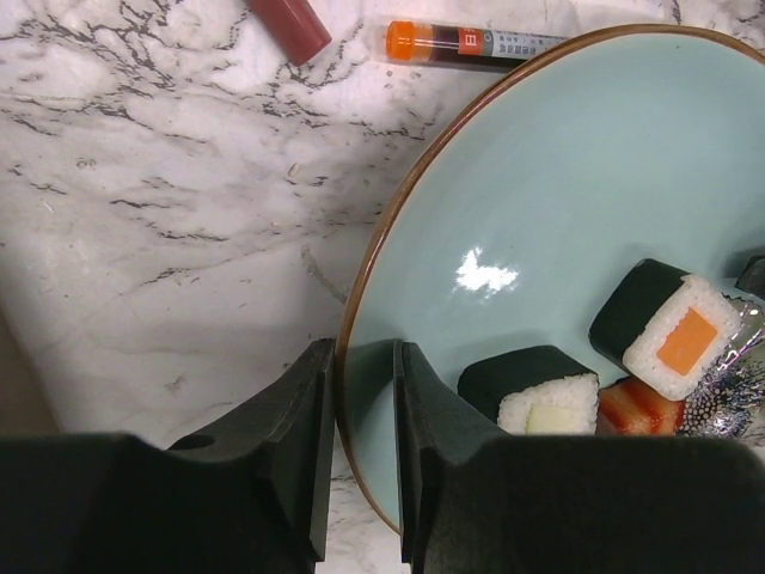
[request] How much approach distance remains between the fingertips and the pale blue-green plate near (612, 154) in millimetres? A rough figure will do. Write numbers in words.
[reply] forty-six millimetres
[request] How far left or right of the fingertips is the pale blue-green plate in millimetres? A rough figure will do. Write numbers in words.
[reply] seventy-eight millimetres to the right
